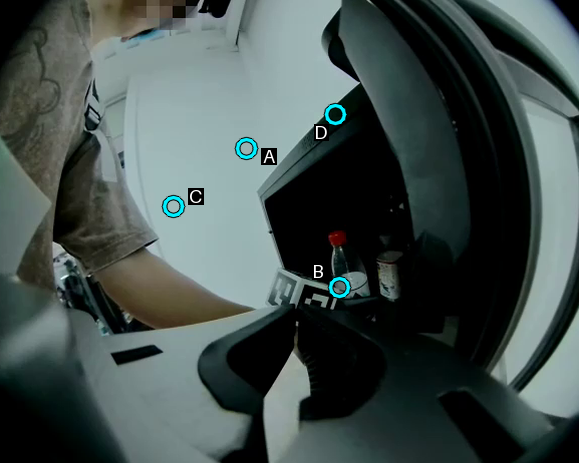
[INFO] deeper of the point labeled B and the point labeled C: point labeled C
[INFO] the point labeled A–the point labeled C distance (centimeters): 61
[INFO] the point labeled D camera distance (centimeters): 11
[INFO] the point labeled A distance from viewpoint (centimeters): 96
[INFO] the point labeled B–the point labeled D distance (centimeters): 27
